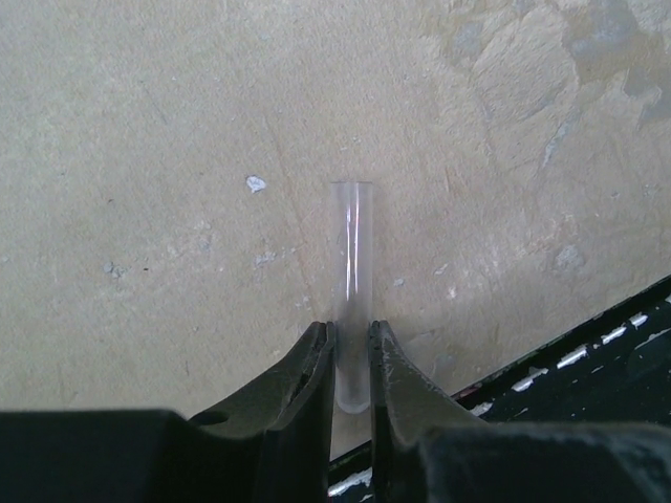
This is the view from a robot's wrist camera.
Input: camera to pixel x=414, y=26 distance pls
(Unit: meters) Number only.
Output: 0.140
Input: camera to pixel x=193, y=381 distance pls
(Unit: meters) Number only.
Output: 0.157
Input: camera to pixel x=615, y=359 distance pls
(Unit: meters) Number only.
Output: 0.150
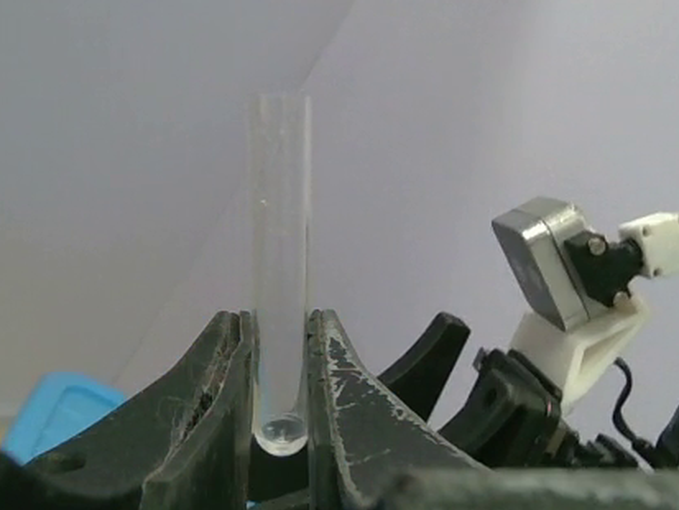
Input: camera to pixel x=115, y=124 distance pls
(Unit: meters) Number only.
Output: 0.720
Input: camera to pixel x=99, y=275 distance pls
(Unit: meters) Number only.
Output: 0.833
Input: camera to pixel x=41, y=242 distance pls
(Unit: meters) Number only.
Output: 0.742
